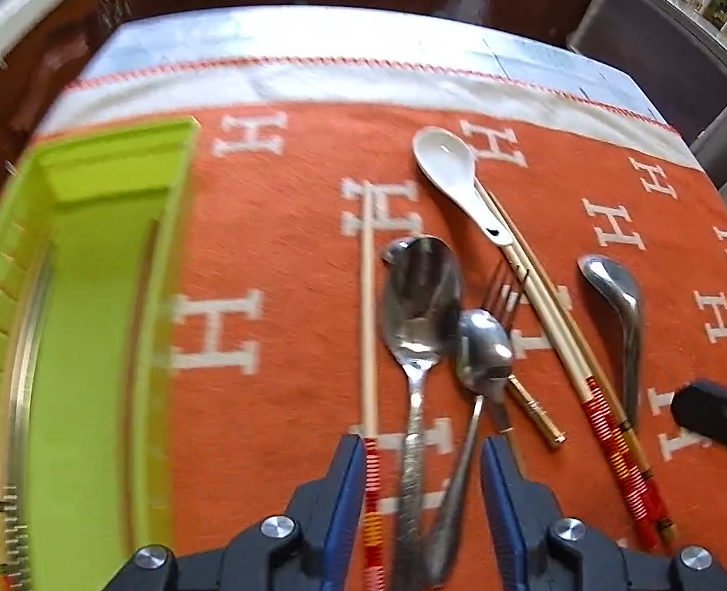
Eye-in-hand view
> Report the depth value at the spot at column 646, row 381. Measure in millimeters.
210 mm
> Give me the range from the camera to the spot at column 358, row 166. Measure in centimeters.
27 cm
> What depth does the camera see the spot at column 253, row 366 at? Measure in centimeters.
19 cm
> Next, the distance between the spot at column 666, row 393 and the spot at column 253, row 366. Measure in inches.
9 in
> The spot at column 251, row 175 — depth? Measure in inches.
10 in
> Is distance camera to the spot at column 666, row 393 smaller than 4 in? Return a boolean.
False
